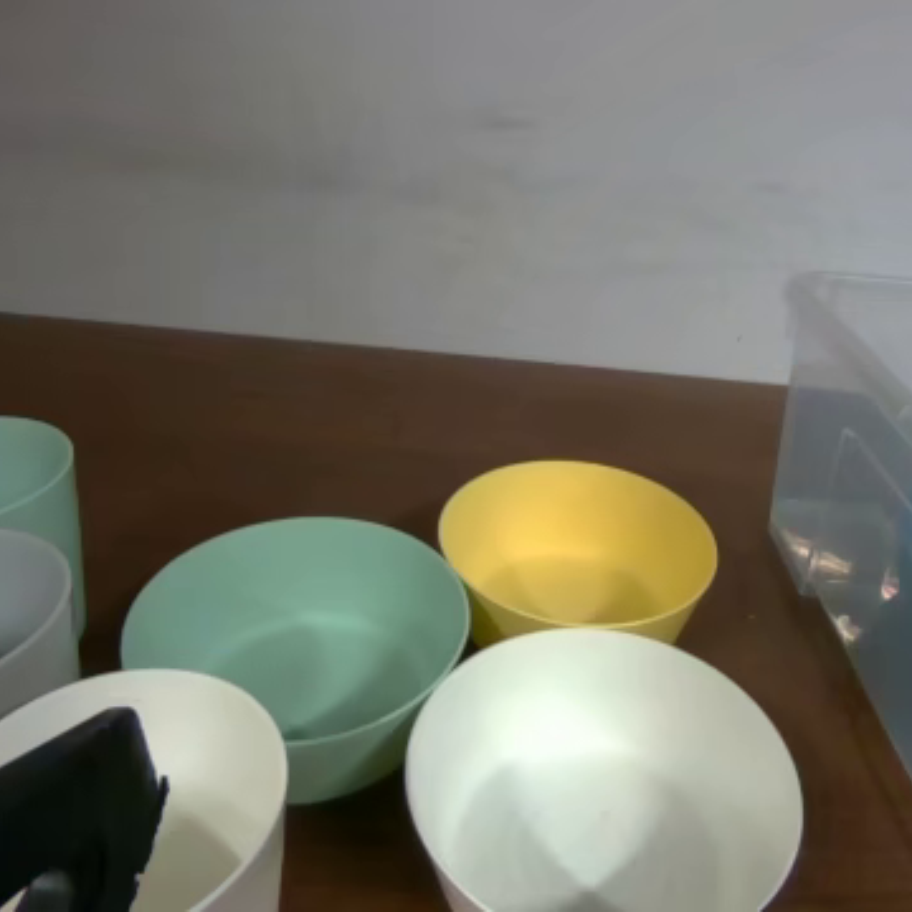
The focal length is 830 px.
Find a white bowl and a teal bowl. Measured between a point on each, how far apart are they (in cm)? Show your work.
White bowl: at (609, 794), depth: about 28.7 cm
Teal bowl: at (310, 609), depth: about 34.8 cm
Gap across the image: about 13.4 cm
Depth gap = 34.8 - 28.7 = 6.1 cm
Distance = sqrt(gap across the image^2 + depth gap^2) = sqrt(13.4^2 + 6.1^2) = 14.7 cm
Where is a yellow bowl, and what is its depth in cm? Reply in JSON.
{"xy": [581, 548], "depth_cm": 40.9}
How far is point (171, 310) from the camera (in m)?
0.612
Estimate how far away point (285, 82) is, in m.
0.534
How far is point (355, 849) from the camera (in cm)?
27.0
